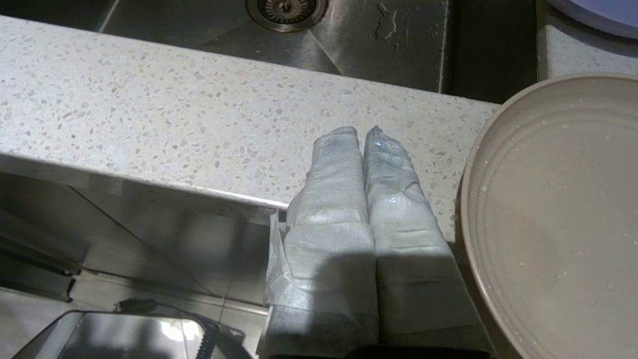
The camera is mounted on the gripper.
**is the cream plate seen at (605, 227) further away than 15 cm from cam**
Yes

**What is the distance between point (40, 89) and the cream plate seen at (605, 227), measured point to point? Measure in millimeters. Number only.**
352

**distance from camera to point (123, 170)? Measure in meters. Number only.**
0.242

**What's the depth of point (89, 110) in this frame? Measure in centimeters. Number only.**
25.8

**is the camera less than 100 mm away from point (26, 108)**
No

